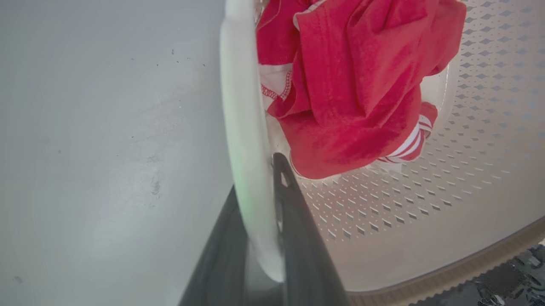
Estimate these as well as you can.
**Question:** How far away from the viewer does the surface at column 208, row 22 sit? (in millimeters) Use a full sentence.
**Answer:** The range from the camera to the surface at column 208, row 22 is 251 millimeters.

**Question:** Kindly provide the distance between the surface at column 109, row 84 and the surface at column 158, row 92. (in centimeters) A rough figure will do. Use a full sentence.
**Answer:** A straight line from the surface at column 109, row 84 to the surface at column 158, row 92 would be 6 centimeters long.

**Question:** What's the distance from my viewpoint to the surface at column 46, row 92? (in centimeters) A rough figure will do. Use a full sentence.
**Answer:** Seen from the camera, the surface at column 46, row 92 lies at a depth of 25 centimeters.

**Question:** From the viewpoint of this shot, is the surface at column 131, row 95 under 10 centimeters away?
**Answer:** No.

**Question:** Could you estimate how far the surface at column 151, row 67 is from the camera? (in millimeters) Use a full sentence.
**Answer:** The z-distance from the camera to the surface at column 151, row 67 is 258 millimeters.

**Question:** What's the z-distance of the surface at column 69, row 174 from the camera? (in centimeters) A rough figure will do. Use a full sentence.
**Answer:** In camera coordinates, the surface at column 69, row 174 has a depth of 27 centimeters.

